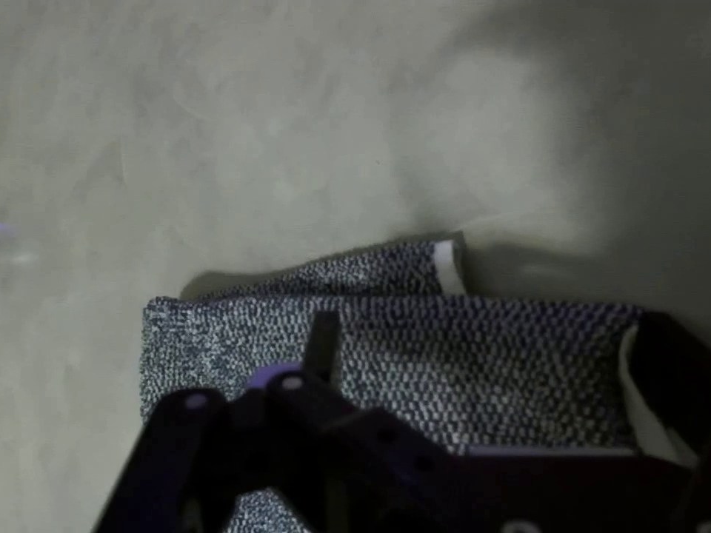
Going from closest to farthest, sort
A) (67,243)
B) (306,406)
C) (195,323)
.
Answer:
(306,406)
(195,323)
(67,243)

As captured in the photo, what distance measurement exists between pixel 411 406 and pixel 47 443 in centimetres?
33.7

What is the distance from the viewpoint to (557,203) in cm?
18.2

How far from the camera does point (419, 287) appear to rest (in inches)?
7.64

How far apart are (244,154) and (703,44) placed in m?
0.203

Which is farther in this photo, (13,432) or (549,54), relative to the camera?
(13,432)

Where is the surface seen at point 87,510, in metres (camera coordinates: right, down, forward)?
(-0.175, 0.160, 0.367)

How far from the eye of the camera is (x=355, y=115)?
0.782 feet

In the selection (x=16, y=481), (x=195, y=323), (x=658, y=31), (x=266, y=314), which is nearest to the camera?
(x=658, y=31)

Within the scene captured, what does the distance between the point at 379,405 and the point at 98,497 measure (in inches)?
10.38

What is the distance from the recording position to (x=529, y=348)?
16.2 cm

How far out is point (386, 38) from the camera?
0.229m

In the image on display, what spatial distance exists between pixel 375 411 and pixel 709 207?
4.85 inches

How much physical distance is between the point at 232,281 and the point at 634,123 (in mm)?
198

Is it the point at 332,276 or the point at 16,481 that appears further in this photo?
the point at 16,481

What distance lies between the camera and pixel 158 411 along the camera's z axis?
107 millimetres

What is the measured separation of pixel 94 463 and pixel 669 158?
36.9 cm

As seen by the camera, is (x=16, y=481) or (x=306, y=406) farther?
(x=16, y=481)

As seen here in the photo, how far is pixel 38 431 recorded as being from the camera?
413mm

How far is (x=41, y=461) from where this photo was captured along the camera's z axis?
41.0 cm

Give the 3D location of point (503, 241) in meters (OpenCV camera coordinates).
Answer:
(0.053, -0.009, 0.193)

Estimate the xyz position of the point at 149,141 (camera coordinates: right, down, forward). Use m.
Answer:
(-0.123, -0.075, 0.335)

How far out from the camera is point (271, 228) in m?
0.267
